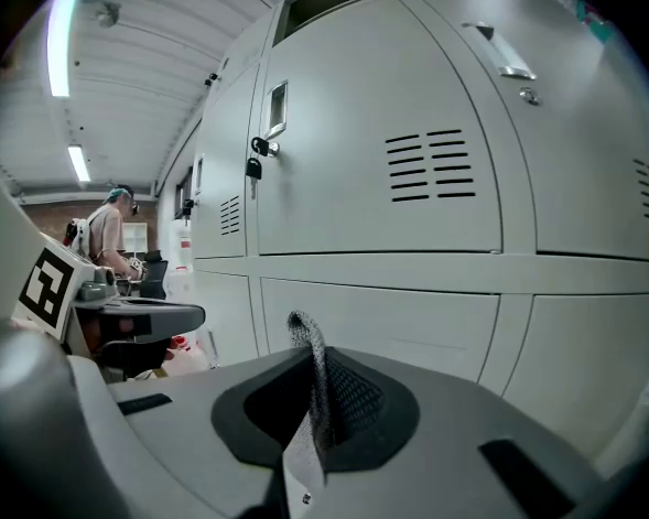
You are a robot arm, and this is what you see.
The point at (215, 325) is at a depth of 13.2 inches.
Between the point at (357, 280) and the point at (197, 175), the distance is 19.1 inches.
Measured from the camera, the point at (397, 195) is 5.2 inches away.
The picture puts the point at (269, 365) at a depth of 3.0 inches.
